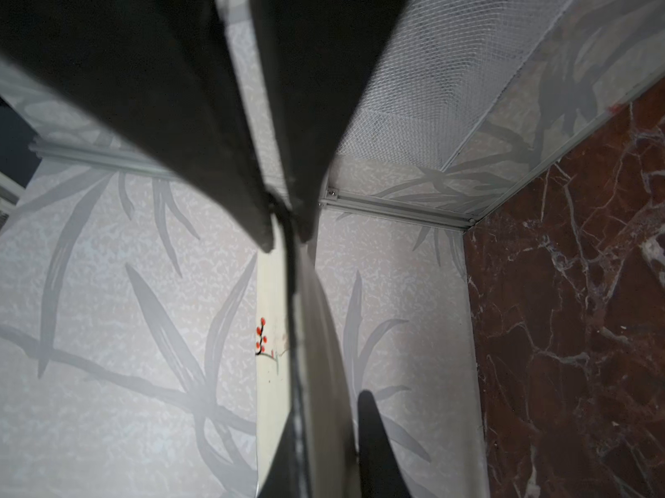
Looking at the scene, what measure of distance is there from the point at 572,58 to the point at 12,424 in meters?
0.951

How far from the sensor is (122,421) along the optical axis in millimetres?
471

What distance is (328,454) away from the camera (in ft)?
0.228

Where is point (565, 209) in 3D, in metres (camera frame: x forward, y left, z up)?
(0.407, -0.348, 0.055)

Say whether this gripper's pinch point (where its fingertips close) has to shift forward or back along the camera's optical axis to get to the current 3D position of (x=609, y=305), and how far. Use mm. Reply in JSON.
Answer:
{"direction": "forward", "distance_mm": 237}

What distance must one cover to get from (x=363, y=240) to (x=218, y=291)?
332mm

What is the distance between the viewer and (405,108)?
1.463ft

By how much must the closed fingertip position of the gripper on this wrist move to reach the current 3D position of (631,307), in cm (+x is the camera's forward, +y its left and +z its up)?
(21.4, -33.9, -1.3)

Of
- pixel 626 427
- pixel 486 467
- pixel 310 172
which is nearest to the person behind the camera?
pixel 310 172

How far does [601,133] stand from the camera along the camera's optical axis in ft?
1.204

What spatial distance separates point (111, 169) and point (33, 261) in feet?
0.711

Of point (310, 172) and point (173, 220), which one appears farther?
point (173, 220)

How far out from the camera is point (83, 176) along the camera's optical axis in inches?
23.77

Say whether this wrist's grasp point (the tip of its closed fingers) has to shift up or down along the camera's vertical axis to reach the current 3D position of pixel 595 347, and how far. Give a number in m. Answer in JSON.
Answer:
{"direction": "down", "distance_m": 0.067}

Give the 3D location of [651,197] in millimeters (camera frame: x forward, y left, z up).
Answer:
(304, -359, 55)

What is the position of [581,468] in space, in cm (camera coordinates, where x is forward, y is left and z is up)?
(34.0, -31.1, -25.7)

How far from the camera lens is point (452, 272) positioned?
2.197ft

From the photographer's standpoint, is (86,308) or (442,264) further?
(442,264)

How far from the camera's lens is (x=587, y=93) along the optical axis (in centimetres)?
39.5

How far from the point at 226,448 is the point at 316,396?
52.4cm

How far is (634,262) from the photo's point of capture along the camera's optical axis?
1.024ft

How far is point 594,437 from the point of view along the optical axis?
33.1 cm

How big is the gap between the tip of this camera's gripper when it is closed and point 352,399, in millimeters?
493

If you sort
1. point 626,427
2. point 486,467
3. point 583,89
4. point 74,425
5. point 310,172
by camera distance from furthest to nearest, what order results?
point 486,467 → point 74,425 → point 583,89 → point 626,427 → point 310,172

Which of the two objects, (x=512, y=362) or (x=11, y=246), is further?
(x=11, y=246)

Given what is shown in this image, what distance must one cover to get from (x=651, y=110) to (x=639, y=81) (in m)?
0.101

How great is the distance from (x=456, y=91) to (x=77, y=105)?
470 mm
